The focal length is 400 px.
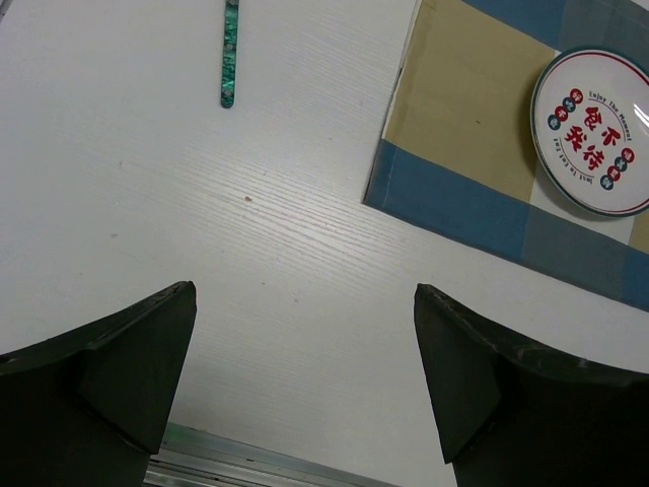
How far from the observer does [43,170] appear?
33.6 cm

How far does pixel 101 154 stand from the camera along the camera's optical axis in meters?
0.35

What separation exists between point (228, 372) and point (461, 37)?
1.398 feet

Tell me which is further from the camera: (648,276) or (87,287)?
(648,276)

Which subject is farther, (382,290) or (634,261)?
(634,261)

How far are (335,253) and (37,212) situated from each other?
26.1 cm

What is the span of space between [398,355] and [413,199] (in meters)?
0.16

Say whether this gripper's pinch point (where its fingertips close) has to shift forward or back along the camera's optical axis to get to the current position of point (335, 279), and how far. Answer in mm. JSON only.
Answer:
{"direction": "forward", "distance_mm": 231}

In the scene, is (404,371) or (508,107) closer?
(404,371)

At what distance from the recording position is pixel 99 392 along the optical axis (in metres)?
0.09

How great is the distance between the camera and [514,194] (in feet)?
1.41

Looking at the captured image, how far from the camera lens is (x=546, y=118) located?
44.5 cm

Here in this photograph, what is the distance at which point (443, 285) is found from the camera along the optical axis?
1.325ft

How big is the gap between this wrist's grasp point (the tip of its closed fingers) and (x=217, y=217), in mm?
234

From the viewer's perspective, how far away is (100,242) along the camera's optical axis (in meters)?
0.34

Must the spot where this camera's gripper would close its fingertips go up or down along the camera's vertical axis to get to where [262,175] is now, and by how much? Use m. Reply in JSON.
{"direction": "up", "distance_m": 0.085}

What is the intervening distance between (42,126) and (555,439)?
0.41 meters

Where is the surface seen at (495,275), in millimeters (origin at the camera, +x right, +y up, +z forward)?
(188, -30, 417)

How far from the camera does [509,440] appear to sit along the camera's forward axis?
0.242 feet

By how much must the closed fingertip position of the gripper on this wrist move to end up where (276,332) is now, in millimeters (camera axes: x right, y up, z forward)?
(-32, -61, 215)

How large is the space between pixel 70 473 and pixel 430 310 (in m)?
0.10

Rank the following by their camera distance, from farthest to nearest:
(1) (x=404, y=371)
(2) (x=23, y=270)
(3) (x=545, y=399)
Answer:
(1) (x=404, y=371)
(2) (x=23, y=270)
(3) (x=545, y=399)

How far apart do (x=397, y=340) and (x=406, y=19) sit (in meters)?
0.34

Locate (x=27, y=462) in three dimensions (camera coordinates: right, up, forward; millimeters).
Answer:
(-51, -38, 69)

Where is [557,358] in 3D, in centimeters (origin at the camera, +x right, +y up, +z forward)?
(4.8, -2.2, 7.8)

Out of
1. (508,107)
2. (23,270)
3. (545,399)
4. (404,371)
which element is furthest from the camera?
(508,107)

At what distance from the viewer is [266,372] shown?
1.177ft
